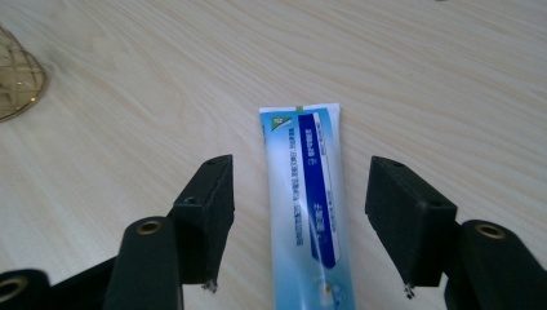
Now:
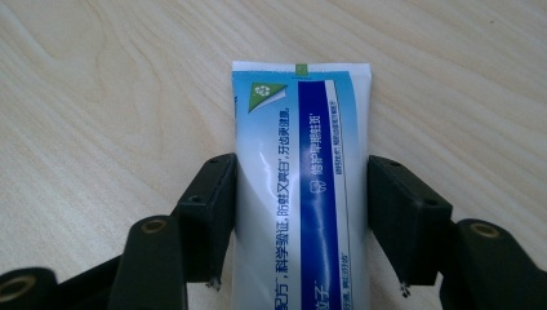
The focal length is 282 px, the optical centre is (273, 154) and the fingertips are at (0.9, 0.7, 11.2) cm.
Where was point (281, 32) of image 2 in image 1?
[286, 91]
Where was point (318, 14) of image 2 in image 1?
[306, 79]
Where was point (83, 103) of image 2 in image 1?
[173, 138]
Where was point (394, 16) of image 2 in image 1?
[351, 76]
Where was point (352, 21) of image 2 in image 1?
[327, 81]
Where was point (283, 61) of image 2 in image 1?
[288, 105]
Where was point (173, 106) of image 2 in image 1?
[226, 135]
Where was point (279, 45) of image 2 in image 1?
[285, 98]
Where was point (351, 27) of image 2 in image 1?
[326, 85]
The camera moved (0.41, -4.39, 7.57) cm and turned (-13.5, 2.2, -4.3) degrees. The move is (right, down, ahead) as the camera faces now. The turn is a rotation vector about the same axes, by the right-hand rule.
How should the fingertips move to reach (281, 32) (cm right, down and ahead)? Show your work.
In image 1: (286, 91)
Lens distortion: small
Without the rotation = (286, 91) rotated by (13.5, -2.2, 4.3) degrees = (283, 17)
Parallax in y = 17 − 32 = -15 px
Pixels from centre = 17 − 154 = -137 px
Depth = (focal length × move down − pixels from centre × move ahead) ÷ parallax = (282 × (-4.39) − (-137) × 7.57) ÷ (-15) = (-1237.98 − (-1037.09)) ÷ (-15) = -200.89 ÷ (-15) = 13.4 cm
Right of the camera = (x − centre x) × depth ÷ focal length = (281 − 273) × 13.4 ÷ 282 = 0.4 cm
Down from the camera = (y − centre y) × depth ÷ focal length = (32 − 154) × 13.4 ÷ 282 = -5.8 cm
Offset = (right, down, depth) − fingertips = (0.4, -5.8, 13.4) − (0.9, 0.7, 11.2) = (-0.5, -6.5, 2.2) cm
Between the fingers? no
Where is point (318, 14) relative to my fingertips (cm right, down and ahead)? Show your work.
In image 1: (306, 79)
Lens distortion: small, but the shift is too small to rely on once the turn is undone
Estimated depth ≈ 13.6 cm
Right of the camera = (x − centre x) × depth ÷ focal length = (318 − 273) × 13.6 ÷ 282 = 2.2 cm
Down from the camera = (y − centre y) × depth ÷ focal length = (14 − 154) × 13.6 ÷ 282 = -6.8 cm
Offset = (right, down, depth) − fingertips = (2.2, -6.8, 13.6) − (0.9, 0.7, 11.2) = (1.3, -7.5, 2.4) cm
Between the fingers? no
